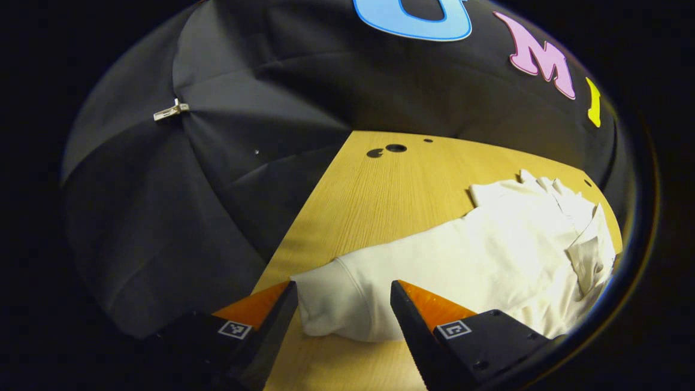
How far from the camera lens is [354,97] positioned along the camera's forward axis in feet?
1.564

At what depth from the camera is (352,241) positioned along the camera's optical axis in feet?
0.789

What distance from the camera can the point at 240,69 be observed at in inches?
14.34

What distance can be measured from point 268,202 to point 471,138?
0.686 m

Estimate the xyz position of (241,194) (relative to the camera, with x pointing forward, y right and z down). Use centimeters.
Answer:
(51.0, -31.7, -0.4)

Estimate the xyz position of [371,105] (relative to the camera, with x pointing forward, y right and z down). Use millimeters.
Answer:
(494, 71, -296)

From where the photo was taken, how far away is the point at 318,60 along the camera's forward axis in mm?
379

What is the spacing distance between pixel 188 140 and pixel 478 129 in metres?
0.840

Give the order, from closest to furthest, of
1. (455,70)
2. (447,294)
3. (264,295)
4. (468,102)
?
(264,295) < (447,294) < (455,70) < (468,102)

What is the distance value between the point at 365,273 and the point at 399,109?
19.65 inches

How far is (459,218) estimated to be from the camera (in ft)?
0.829

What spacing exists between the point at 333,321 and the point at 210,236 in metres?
0.482

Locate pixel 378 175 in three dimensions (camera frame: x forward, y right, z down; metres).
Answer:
(0.376, 0.062, -0.046)

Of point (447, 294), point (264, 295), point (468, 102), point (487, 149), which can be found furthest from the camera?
point (487, 149)

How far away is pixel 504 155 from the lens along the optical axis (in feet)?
1.439

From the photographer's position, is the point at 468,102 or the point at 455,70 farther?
the point at 468,102

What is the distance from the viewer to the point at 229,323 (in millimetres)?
61

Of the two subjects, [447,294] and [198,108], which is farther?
[198,108]

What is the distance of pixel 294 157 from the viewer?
559 millimetres

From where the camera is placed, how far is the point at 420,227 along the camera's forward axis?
25.0 cm

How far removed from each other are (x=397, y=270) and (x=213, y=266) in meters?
0.524

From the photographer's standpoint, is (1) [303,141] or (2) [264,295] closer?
(2) [264,295]

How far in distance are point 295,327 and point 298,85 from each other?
59.3 centimetres
